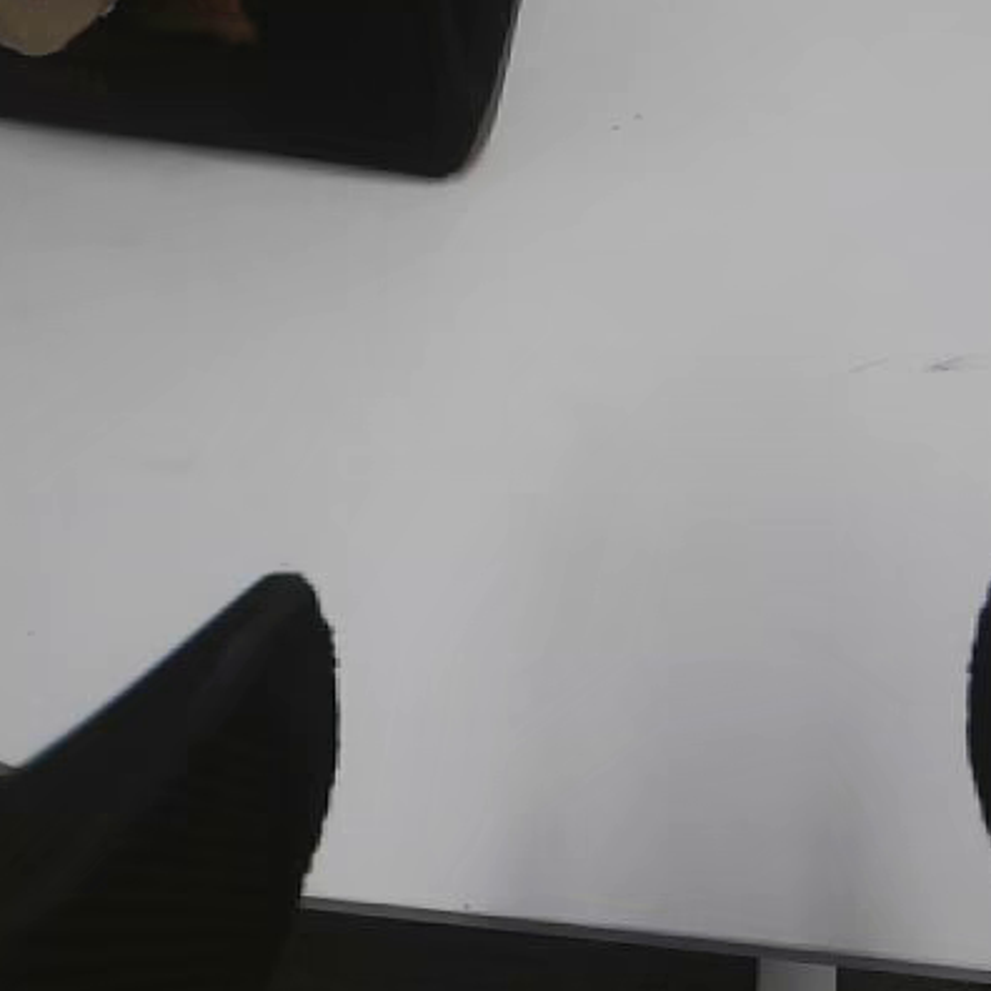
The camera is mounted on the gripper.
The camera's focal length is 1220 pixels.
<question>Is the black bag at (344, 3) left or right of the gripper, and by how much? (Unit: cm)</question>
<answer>Probably 8.6 centimetres to the left.</answer>
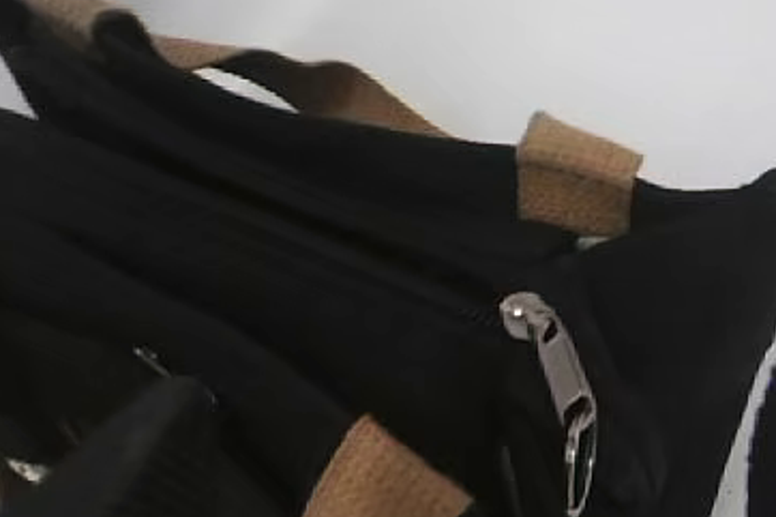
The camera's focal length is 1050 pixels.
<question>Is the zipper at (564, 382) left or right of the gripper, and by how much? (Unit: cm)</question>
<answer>Probably 1.6 centimetres to the right.</answer>
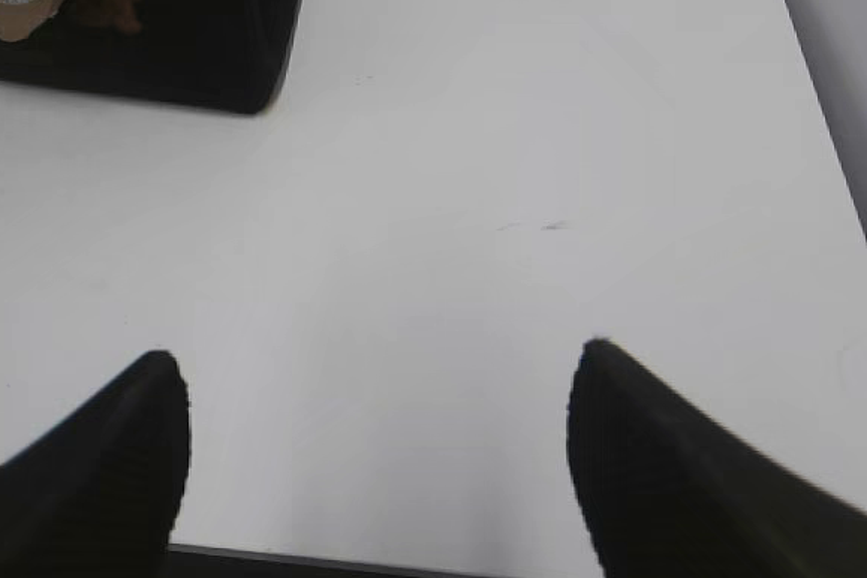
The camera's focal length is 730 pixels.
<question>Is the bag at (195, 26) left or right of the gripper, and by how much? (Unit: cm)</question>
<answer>Probably 8.8 centimetres to the left.</answer>
